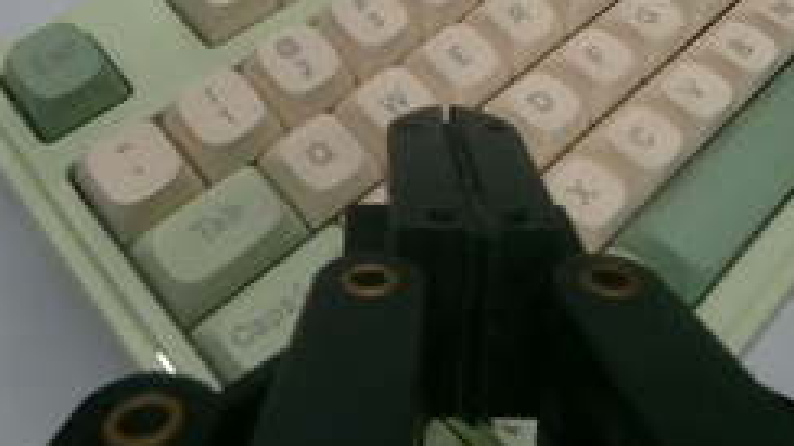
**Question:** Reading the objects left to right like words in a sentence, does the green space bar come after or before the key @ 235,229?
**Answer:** after

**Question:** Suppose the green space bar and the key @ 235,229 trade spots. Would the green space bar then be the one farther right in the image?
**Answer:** no

